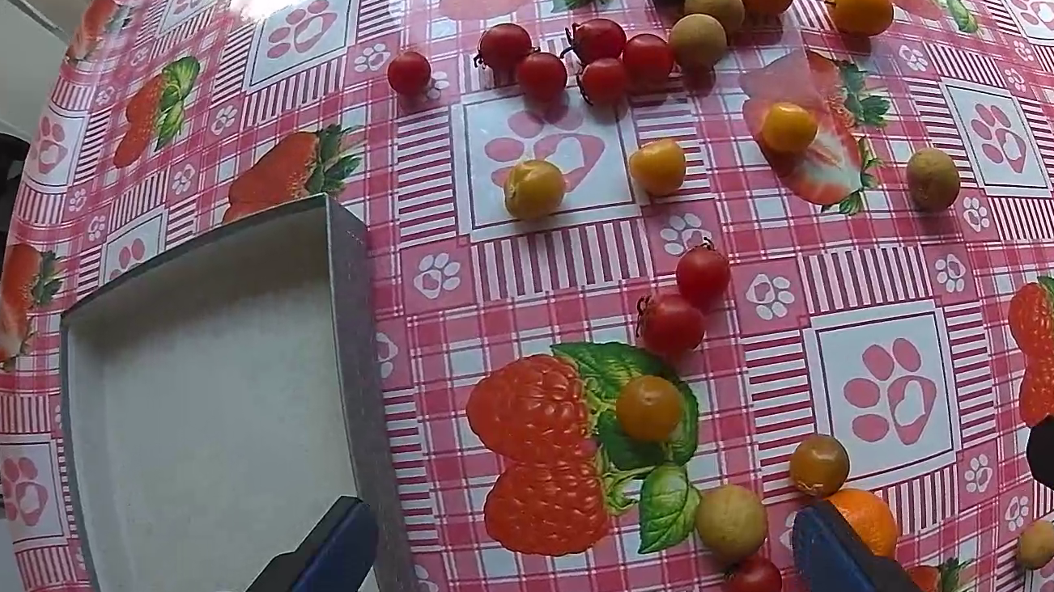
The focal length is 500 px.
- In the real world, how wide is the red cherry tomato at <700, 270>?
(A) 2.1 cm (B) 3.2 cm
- (A)
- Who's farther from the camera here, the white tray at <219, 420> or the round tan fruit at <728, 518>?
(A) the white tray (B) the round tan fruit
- (A)
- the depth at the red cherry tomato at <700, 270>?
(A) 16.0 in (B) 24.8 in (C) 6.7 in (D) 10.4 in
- (C)
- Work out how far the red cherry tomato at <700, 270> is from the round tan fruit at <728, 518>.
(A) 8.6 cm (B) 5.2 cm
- (A)
